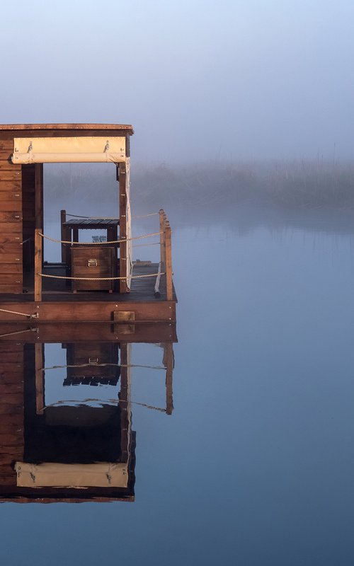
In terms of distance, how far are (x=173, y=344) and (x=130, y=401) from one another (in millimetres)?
2900

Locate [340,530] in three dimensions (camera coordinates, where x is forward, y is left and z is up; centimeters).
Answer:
(563, -106, -160)

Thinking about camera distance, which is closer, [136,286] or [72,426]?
[72,426]

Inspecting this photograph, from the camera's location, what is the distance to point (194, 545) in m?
5.42

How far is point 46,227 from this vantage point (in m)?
35.3

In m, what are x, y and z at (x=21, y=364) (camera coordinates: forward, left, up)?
(10.27, 1.83, -0.96)

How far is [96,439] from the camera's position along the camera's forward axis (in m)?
7.47

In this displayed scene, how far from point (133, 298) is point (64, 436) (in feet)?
16.8

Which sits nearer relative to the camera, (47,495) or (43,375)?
(47,495)

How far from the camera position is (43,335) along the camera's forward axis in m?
11.8

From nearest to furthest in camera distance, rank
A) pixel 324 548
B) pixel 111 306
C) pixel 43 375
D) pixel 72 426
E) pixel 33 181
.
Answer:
pixel 324 548 < pixel 72 426 < pixel 43 375 < pixel 111 306 < pixel 33 181

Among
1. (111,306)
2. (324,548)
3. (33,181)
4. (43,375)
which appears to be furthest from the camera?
(33,181)

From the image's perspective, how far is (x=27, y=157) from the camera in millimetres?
12492

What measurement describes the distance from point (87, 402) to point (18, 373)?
151cm

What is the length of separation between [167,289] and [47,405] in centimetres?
401

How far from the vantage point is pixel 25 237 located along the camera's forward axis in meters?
15.6

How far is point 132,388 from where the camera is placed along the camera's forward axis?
9.39m

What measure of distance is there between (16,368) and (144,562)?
17.0ft

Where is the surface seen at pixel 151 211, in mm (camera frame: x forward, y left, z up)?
(54375, 1566, 4479)

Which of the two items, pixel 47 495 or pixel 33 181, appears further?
pixel 33 181

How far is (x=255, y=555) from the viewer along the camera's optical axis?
5.29 metres

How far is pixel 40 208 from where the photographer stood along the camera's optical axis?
45.7 feet

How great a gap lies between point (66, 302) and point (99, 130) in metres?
2.48
